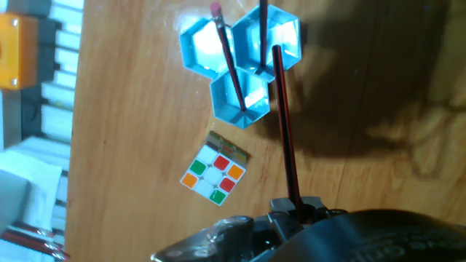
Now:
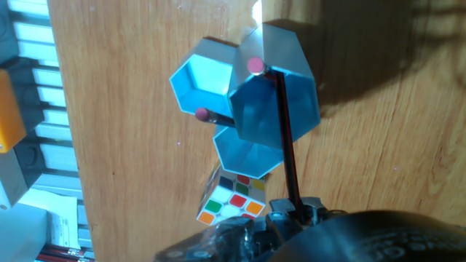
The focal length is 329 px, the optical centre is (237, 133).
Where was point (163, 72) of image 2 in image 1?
[169, 46]
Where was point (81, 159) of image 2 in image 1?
[77, 123]
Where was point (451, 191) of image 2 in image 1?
[412, 188]
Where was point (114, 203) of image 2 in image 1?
[98, 176]
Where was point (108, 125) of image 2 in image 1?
[111, 92]
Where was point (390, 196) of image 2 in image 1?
[358, 189]
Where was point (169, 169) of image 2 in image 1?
[158, 142]
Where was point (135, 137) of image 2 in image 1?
[132, 106]
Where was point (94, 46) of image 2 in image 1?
[114, 17]
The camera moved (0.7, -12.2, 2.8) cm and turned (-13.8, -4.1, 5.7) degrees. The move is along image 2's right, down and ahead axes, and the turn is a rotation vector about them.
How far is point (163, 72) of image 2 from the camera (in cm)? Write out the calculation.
Match in image 1: (169, 46)
Lens distortion: small
With the camera's turn undone = (169, 46) rotated by (13.8, 4.1, -5.7) degrees = (175, -37)
Parallax in y = -37 − 72 = -109 px
Pixels from centre = -37 − 133 = -170 px
Depth = (focal length × move down − pixels from centre × move ahead) ÷ parallax = (329 × (-12.2) − (-170) × 2.8) ÷ (-109) = (-4013.8 − (-476)) ÷ (-109) = -3537.8 ÷ (-109) = 32.5 cm
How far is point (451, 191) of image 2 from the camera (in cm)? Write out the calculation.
Match in image 1: (412, 188)
Lens distortion: small
With the camera's turn undone = (412, 188) rotated by (13.8, 4.1, -5.7) degrees = (443, 89)
Parallax in y = 89 − 191 = -102 px
Pixels from centre = 89 − 133 = -44 px
Depth = (focal length × move down − pixels from centre × move ahead) ÷ parallax = (329 × (-12.2) − (-44) × 2.8) ÷ (-102) = (-4013.8 − (-123.2)) ÷ (-102) = -3890.6 ÷ (-102) = 38.1 cm
